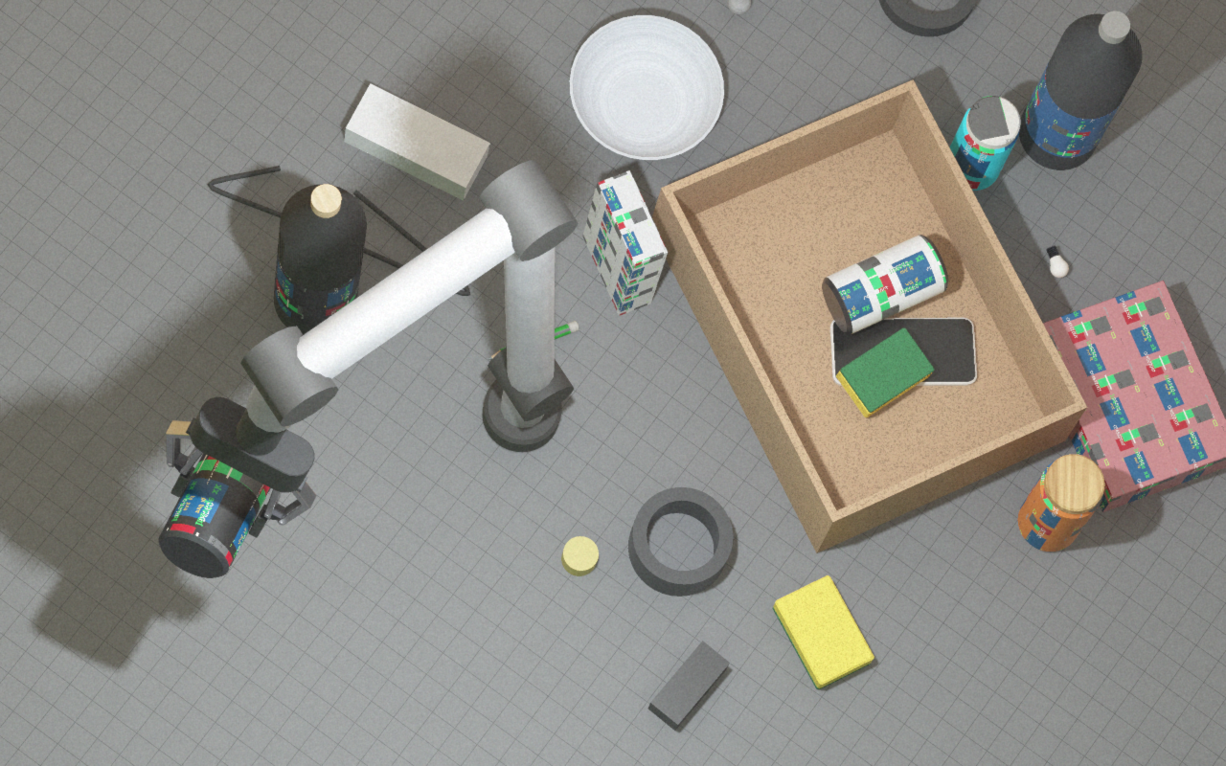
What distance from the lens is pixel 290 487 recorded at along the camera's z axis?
4.28 metres

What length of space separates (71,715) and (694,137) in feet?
2.98

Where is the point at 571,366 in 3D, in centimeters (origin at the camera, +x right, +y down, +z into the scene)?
(-4.4, -1.8, 483.9)

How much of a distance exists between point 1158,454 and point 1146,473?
0.03 meters

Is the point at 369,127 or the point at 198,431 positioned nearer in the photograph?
the point at 198,431

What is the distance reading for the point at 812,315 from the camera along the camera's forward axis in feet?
16.01

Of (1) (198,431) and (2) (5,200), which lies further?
(2) (5,200)

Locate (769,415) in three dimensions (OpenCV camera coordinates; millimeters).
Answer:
(163, 33, 4749)

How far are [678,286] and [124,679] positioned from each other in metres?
0.73

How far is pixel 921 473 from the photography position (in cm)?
471.3

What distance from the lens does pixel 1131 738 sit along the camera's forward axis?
4.77 metres

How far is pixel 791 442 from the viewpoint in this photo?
15.458 feet

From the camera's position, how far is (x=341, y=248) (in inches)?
180.72

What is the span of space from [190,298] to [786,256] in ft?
2.10

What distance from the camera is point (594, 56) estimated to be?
4.92 m

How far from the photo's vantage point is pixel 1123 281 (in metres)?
4.93
